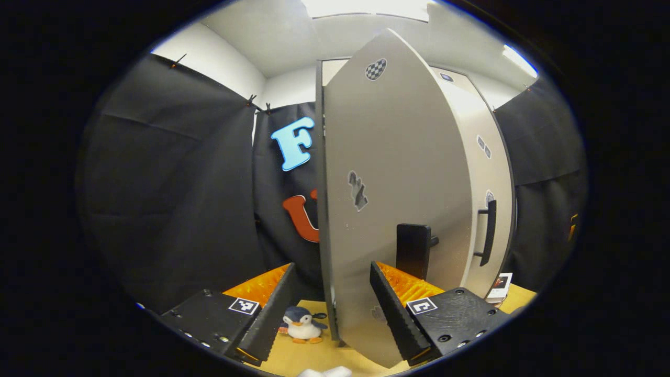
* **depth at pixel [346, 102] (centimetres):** 27
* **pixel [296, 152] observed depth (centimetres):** 91
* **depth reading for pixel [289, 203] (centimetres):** 92
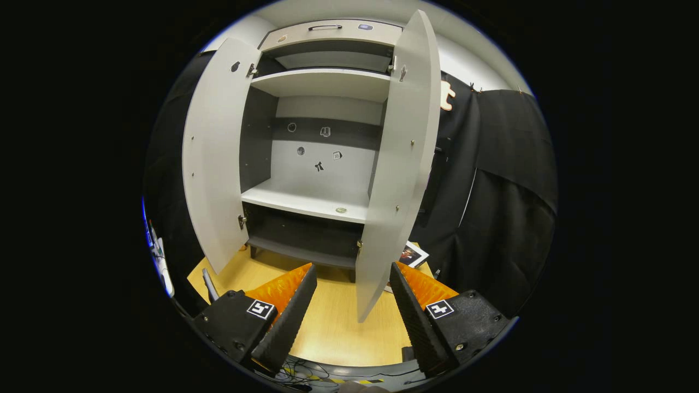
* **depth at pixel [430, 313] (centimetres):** 6
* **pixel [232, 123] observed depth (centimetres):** 31
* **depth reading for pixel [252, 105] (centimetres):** 35
